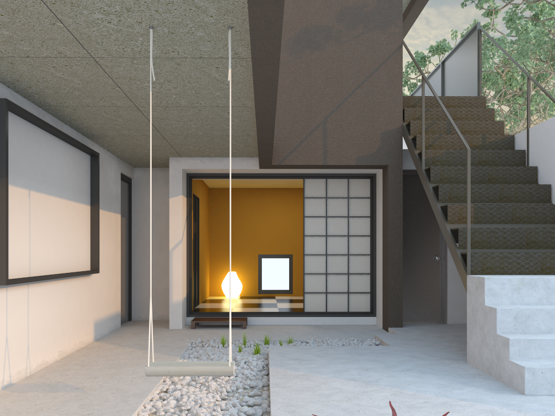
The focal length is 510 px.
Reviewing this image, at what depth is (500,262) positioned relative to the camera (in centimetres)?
420

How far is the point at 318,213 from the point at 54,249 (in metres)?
3.58

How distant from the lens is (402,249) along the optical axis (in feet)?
20.2

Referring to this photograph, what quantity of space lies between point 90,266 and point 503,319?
4005 millimetres

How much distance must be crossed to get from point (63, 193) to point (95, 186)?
0.73 m

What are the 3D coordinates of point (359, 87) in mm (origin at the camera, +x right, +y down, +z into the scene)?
(1001, -1460, 6307)

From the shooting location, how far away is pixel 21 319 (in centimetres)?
381

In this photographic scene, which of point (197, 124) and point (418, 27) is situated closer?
point (197, 124)

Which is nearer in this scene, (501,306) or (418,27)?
(501,306)

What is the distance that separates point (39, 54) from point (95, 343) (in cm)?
323

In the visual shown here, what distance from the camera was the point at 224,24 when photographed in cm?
275

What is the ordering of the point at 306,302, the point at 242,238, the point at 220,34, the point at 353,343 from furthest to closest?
1. the point at 242,238
2. the point at 306,302
3. the point at 353,343
4. the point at 220,34

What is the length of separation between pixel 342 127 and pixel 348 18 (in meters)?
1.33

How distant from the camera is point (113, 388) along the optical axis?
3533 mm

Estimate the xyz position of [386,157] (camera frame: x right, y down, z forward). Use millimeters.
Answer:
(1329, -607, 6241)

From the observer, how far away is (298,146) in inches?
245

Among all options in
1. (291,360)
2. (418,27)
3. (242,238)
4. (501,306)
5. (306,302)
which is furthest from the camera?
(418,27)

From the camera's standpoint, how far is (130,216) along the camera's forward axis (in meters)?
7.18

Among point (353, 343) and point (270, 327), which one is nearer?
point (353, 343)

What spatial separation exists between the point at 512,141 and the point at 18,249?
5.14 m

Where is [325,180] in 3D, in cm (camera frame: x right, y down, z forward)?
(66, -37, 699)

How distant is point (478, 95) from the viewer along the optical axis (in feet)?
22.4

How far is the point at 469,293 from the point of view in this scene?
4.12m
